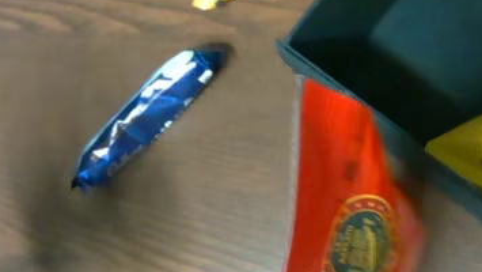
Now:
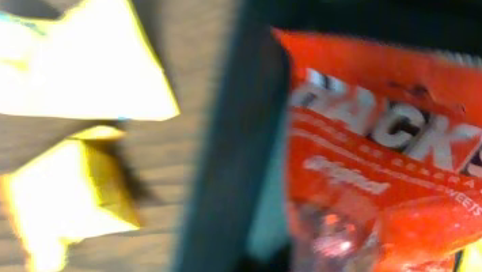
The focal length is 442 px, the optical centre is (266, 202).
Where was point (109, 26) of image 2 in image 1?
out of view
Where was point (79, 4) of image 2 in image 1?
out of view
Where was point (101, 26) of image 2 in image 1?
out of view
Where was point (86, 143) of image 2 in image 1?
out of view
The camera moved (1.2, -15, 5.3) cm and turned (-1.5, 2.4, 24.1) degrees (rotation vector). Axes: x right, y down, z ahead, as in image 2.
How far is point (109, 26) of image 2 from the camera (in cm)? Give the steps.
In image 1: out of view, so can't triangulate
Depth by eye ≈ 21.2 cm
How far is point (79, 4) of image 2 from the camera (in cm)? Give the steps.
In image 1: out of view, so can't triangulate
Depth by eye ≈ 24.9 cm
